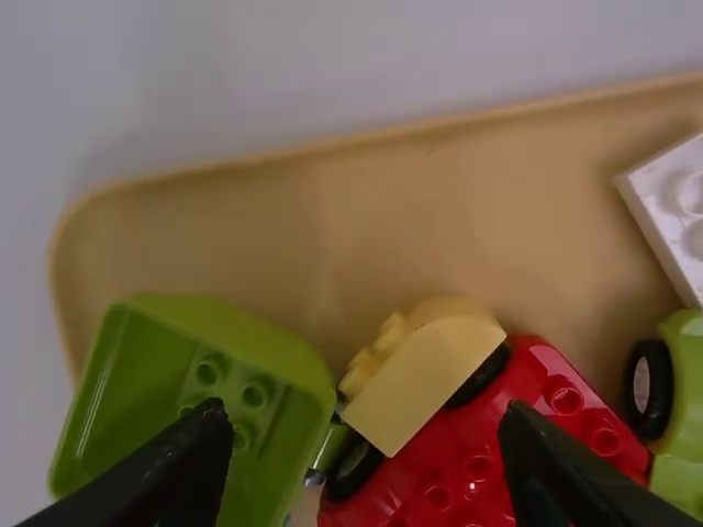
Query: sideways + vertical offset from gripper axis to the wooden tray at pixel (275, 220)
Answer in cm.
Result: The in-plane displacement from the gripper axis to the wooden tray at pixel (275, 220) amounts to 3.0 cm to the left and 2.3 cm up.
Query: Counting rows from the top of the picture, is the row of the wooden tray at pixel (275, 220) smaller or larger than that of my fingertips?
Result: The row number is smaller for the wooden tray at pixel (275, 220).
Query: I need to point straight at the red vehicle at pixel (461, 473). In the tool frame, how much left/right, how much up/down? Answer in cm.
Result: In the gripper frame, pointing the fingers straight at the red vehicle at pixel (461, 473) calls for a shift of 2.9 cm to the right and 3.5 cm down.
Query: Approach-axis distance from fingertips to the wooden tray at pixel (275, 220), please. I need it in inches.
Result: 2.7 in in the pointing direction.
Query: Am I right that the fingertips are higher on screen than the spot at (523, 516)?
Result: Yes.
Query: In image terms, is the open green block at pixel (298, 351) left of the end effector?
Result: Yes.
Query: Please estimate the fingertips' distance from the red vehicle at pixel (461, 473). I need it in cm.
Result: 4.7 cm in a straight line.
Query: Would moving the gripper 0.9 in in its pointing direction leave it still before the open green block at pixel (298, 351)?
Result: Yes.
